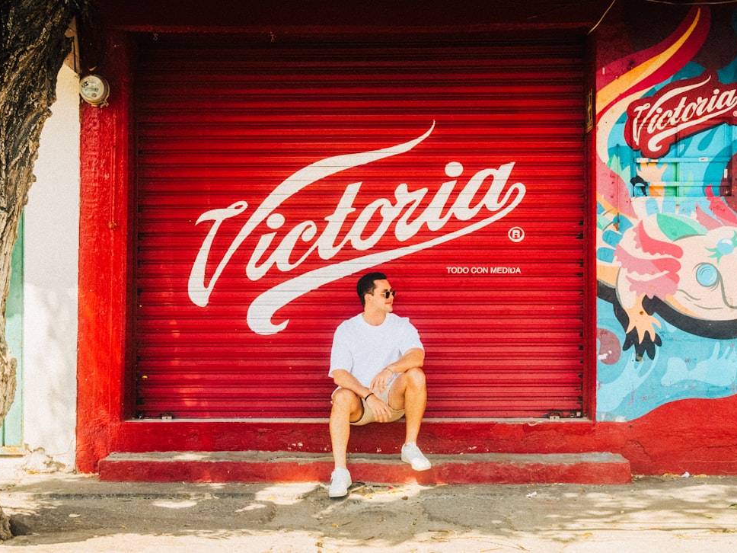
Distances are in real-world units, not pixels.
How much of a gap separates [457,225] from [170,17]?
277cm

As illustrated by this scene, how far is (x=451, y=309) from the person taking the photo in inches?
207

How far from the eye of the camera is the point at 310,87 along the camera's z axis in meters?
5.30

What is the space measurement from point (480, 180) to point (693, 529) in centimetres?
288

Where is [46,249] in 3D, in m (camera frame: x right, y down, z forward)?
(-2.49, -0.21, 5.04)

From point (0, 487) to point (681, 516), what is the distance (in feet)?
15.4

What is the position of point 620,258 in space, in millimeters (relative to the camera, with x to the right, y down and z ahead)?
(1929, -137, 4971)

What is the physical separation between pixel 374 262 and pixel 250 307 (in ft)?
3.53

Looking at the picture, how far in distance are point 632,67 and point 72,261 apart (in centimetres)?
455

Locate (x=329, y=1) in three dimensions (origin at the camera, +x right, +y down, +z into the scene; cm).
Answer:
(-30, -211, 500)

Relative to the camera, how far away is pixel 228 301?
5.31 meters

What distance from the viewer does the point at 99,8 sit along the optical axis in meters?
4.99

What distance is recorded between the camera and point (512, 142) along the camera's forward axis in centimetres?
526

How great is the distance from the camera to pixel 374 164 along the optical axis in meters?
5.29

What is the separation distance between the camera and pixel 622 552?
356 cm

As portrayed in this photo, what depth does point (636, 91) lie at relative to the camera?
496 centimetres

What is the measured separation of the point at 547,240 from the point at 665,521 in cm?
222

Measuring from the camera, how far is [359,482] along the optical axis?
471 centimetres
